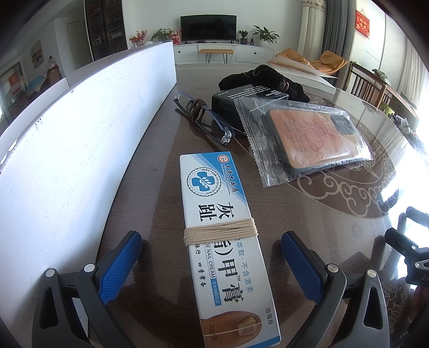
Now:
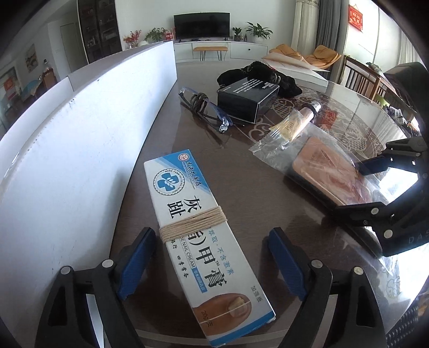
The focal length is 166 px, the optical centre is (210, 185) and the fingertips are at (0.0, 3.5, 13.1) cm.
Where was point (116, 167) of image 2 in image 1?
[105, 174]
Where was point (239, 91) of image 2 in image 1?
[236, 97]
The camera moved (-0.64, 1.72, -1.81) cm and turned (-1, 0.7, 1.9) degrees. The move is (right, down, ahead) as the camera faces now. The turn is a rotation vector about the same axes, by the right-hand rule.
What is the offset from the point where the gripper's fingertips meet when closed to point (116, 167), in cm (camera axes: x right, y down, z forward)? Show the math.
Match in image 1: (105, 174)
Lens distortion: too large to triangulate
Depth by eye ≈ 12.7 cm
Right of the camera ≈ -8.1 cm
Down from the camera ≈ -1.6 cm
From the fingertips = (right, down, depth) − fingertips = (-8.1, -1.6, 12.7) − (0.0, 3.5, 13.1) = (-8.1, -5.1, -0.4) cm
Would closing now pinch that exact spot? no
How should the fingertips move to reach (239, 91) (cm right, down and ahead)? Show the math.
Match in image 1: (236, 97)
Lens distortion: too large to triangulate
Depth by eye ≈ 19.0 cm
Right of the camera ≈ 3.7 cm
Down from the camera ≈ -12.4 cm
From the fingertips = (right, down, depth) − fingertips = (3.7, -12.4, 19.0) − (0.0, 3.5, 13.1) = (3.7, -15.9, 5.9) cm
Would closing now pinch that exact spot? no
